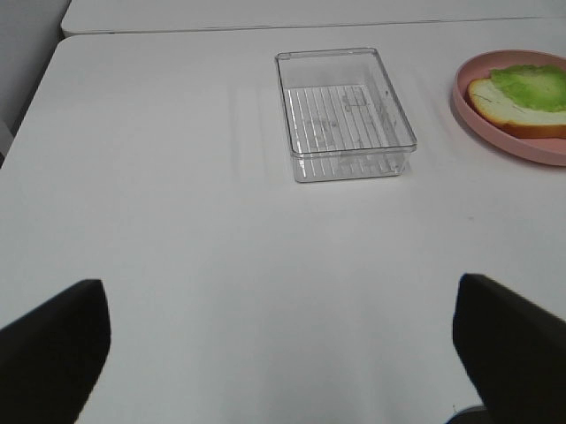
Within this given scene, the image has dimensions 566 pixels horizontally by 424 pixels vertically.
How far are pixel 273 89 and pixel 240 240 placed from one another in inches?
9.82

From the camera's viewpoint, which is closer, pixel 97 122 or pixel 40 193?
pixel 40 193

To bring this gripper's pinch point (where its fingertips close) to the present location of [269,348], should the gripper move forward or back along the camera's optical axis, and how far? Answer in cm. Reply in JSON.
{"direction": "forward", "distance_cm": 23.6}

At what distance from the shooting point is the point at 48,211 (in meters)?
0.452

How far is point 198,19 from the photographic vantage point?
2.337 ft

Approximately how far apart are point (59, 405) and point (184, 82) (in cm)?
54.8

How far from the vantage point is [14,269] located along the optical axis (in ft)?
1.332

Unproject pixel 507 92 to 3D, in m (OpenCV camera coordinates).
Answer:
(0.279, -0.124, 0.544)

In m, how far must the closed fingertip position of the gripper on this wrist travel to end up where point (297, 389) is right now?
0.245

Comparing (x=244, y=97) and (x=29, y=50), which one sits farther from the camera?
(x=29, y=50)

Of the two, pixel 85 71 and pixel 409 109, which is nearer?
pixel 409 109

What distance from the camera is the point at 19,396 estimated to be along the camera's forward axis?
0.081 metres

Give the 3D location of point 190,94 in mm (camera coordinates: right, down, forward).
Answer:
(-121, -130, 583)

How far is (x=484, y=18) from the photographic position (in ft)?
2.330

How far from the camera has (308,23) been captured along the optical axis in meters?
0.704

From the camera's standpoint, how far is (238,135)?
1.738ft

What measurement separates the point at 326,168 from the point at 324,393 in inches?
8.91

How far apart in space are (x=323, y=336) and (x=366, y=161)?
0.192 m

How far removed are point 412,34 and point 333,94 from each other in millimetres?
199

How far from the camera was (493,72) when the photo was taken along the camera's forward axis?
0.574m

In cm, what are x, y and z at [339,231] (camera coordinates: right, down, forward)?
(5.8, 3.9, 43.4)

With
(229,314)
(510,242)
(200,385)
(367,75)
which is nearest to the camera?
(200,385)

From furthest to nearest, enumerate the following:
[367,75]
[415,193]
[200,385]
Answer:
[367,75], [415,193], [200,385]

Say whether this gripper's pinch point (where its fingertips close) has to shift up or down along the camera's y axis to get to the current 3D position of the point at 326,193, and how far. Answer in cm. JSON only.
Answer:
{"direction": "up", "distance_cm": 3.1}

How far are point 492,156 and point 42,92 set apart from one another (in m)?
0.573

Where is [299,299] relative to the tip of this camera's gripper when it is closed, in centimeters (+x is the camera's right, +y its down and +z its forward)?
(1.6, 6.3, 26.4)

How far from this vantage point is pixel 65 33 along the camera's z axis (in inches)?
27.14
